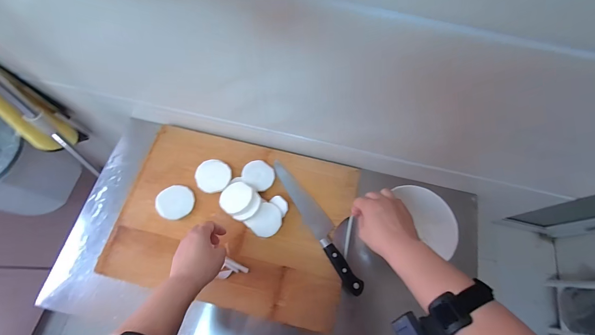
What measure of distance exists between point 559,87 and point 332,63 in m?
0.485

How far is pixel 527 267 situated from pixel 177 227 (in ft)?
5.084

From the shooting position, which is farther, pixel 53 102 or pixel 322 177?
pixel 53 102

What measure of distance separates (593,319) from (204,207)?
1.548 m

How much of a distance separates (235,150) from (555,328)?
159.3cm

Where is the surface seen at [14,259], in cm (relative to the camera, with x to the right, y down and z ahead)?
(-106.5, 34.8, 106.5)

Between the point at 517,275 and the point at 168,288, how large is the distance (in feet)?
5.111

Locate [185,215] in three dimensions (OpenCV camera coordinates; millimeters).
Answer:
(-219, 94, 552)

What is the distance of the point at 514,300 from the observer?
4.187 ft

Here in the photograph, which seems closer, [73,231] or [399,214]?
[399,214]

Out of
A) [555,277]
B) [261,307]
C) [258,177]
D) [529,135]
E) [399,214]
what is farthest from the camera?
[555,277]

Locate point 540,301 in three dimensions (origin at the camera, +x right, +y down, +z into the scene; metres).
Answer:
(1.114, 0.614, 1.299)

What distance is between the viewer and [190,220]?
0.559m

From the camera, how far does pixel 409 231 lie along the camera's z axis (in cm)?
40.2

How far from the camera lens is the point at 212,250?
1.390 feet

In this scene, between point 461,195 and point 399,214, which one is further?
point 461,195

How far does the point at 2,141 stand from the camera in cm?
79.6

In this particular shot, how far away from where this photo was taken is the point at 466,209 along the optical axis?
0.609 m

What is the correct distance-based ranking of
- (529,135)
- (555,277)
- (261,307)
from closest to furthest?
(261,307) → (529,135) → (555,277)

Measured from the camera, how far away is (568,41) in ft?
1.856

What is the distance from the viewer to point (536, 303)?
1.303m

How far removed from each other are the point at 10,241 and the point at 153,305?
3.802 feet

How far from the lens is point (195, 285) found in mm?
375
